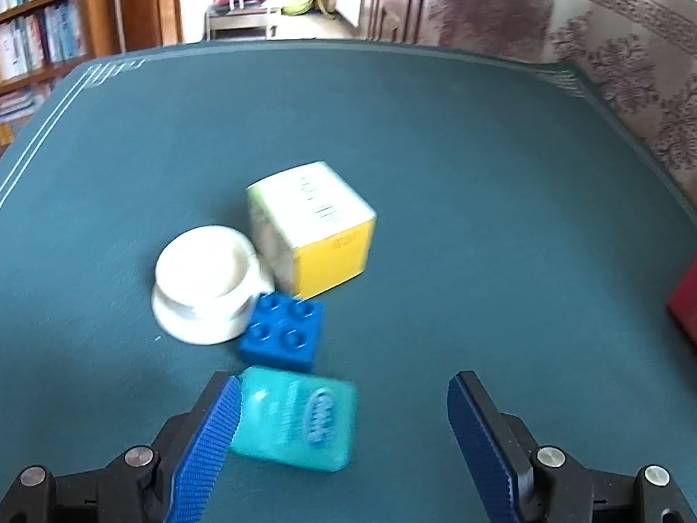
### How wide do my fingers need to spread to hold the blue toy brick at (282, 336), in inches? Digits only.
1.2

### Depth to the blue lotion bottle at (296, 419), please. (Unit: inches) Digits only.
5.8

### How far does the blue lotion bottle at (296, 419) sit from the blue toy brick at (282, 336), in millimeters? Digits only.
37

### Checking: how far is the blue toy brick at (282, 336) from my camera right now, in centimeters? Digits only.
16.6

